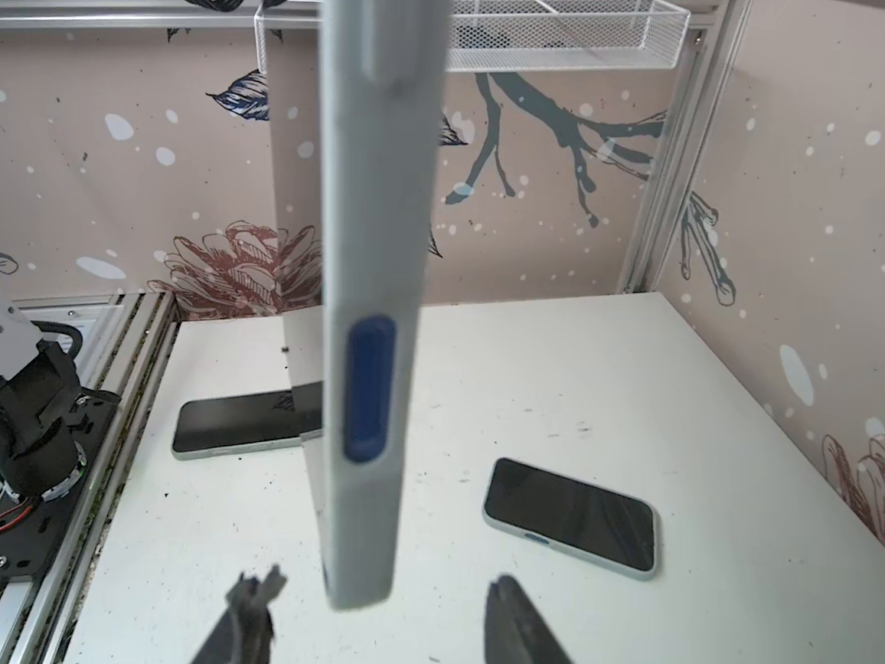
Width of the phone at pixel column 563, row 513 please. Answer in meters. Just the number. 0.067
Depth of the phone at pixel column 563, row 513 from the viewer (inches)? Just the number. 18.8
